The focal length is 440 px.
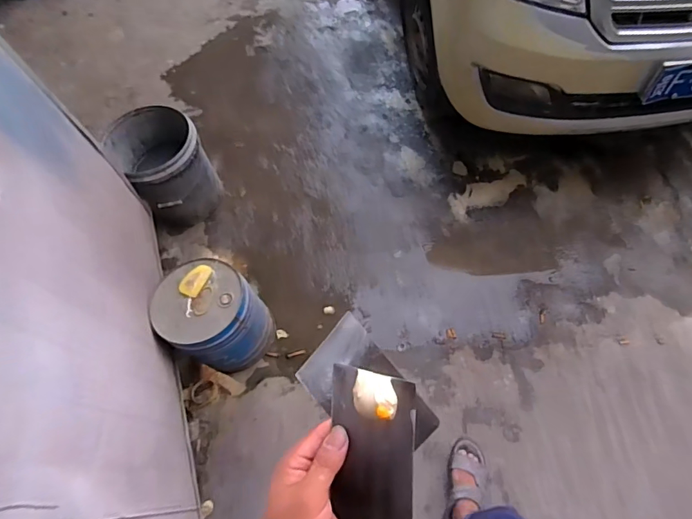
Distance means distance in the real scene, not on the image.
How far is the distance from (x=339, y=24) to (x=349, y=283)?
154.8 cm

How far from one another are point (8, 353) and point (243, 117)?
1.618 m

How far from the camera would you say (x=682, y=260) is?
162.4 centimetres

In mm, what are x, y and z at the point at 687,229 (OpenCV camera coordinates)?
(1411, -122, 1652)

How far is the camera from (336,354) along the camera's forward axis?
42.9cm

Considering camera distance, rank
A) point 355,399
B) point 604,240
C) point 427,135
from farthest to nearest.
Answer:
point 427,135
point 604,240
point 355,399

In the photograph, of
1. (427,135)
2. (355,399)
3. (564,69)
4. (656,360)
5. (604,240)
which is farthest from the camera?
(427,135)

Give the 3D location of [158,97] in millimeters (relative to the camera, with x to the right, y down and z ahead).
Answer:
(-906, -805, 2277)

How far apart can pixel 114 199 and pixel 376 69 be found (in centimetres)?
143.9

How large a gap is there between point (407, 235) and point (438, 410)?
0.668 m

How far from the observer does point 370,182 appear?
6.275ft

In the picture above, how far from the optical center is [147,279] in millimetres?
1427

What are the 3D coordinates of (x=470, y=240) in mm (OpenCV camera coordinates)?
(514, -78, 1759)

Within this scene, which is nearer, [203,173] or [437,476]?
[437,476]

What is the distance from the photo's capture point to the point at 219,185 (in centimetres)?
195.5

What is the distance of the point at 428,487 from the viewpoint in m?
1.292

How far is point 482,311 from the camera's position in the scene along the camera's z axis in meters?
1.608

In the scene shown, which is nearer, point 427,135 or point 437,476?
point 437,476

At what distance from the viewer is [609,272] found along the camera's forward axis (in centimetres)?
162.2

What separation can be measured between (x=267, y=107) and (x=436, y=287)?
4.038ft

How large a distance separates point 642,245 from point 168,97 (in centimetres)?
227.2

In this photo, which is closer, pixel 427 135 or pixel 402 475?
pixel 402 475

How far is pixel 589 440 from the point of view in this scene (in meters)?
1.325
